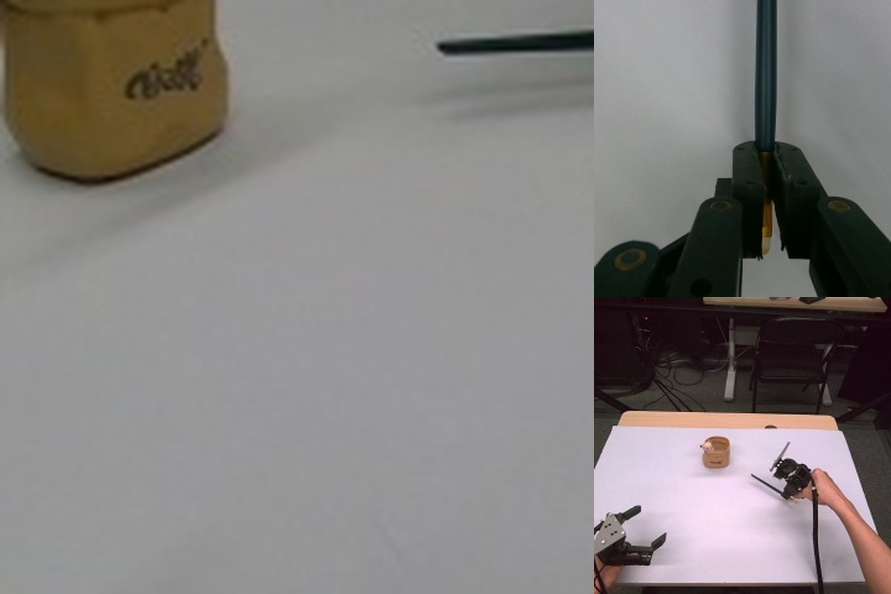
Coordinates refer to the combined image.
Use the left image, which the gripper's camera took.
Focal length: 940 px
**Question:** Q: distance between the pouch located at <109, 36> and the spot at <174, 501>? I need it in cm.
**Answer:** Approximately 17.3 cm.

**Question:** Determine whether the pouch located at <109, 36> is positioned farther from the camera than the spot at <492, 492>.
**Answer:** Yes.

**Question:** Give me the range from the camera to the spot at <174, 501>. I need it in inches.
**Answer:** The depth is 8.0 in.

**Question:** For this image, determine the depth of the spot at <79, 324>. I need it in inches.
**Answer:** 10.3 in.

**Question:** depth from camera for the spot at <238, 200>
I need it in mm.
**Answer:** That's 321 mm.

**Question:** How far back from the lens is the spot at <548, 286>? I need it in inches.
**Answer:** Roughly 10.6 in from the viewpoint.

